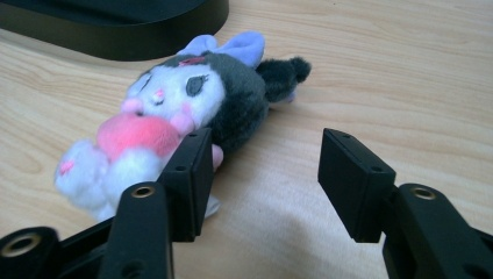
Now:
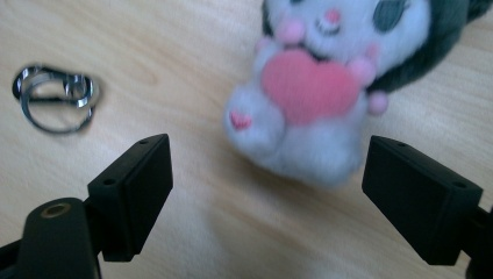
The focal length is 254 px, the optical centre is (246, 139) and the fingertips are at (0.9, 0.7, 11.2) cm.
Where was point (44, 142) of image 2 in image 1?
out of view
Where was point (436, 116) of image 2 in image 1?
[294, 182]
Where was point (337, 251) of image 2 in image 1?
out of view
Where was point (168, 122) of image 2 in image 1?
[37, 206]
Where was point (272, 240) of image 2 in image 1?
out of view
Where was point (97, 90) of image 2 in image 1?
out of view
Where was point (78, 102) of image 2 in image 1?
out of view
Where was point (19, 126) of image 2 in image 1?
out of view
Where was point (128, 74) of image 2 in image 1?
[14, 166]
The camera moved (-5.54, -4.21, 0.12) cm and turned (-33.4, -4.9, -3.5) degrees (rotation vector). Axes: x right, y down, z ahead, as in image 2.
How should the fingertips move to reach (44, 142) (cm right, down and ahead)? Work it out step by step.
Match in image 1: out of view, so can't triangulate
Estimated depth ≈ 13.9 cm
Right of the camera ≈ -11.2 cm
Down from the camera ≈ 0.2 cm
Offset = (right, down, depth) − fingertips = (-11.2, 0.2, 13.9) − (0.9, 0.7, 11.2) = (-12.1, -0.5, 2.7) cm
Between the fingers? no
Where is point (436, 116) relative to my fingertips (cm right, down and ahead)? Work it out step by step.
Match in image 1: (294, 182)
Lens distortion: small
Corrected for the turn = (294, 182) rotated by (33.4, 4.9, 3.5) degrees = (324, 30)
Disparity in x = 324 − 436 = -112 px
Pixels from centre = 324 − 246 = 78 px
Depth = (focal length × move right − pixels from centre × move ahead) ÷ disparity = (254 × (-5.54) − 78 × 0.12) ÷ (-112) = (-1407.16 − 9.36) ÷ (-112) = -1416.52 ÷ (-112) = 12.6 cm
Right of the camera ≈ 9.6 cm
Down from the camera ≈ -1.1 cm
Offset = (right, down, depth) − fingertips = (9.6, -1.1, 12.6) − (0.9, 0.7, 11.2) = (8.7, -1.8, 1.4) cm
Between the fingers? no
